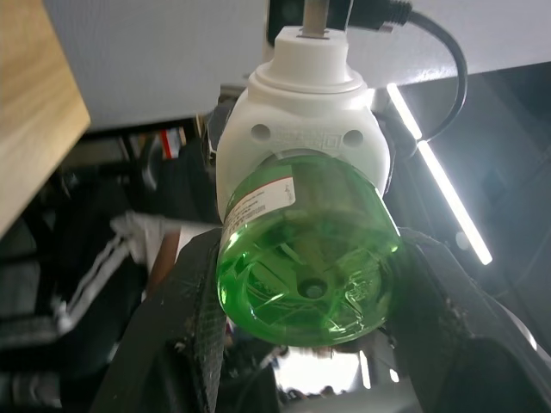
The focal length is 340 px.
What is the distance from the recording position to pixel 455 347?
6.1cm

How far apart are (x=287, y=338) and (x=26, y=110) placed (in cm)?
37.1

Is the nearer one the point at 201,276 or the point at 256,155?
the point at 201,276

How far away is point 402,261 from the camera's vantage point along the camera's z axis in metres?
0.072

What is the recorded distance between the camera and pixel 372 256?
0.228 feet

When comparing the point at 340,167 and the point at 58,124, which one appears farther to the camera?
the point at 58,124

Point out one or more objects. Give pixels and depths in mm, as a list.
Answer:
- heater [297, 142]: 96 mm

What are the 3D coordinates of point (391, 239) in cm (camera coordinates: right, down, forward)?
(2.4, 0.7, 6.9)

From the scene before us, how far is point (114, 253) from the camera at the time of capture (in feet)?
2.900

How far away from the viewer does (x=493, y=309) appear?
6.4 cm

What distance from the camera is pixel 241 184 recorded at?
0.289 feet

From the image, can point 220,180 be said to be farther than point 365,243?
Yes

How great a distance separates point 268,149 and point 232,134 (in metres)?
0.011

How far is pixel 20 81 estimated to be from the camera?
1.075ft

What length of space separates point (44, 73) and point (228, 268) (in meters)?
0.415

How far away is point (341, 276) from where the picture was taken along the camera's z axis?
0.241ft

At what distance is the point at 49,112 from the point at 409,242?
1.365 ft

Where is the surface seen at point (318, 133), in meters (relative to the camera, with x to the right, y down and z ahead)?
(0.012, -0.020, 0.093)
